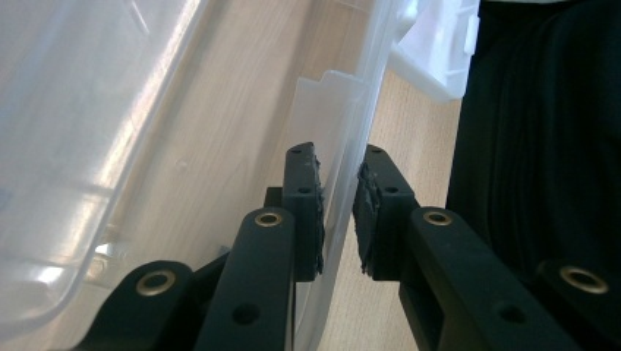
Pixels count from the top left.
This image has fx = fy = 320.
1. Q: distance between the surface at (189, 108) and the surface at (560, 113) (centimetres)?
23.6 cm
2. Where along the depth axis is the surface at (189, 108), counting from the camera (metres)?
0.186 m
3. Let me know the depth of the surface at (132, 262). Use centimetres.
16.2 cm
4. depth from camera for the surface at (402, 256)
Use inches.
3.3 in
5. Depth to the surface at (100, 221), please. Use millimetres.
164 mm
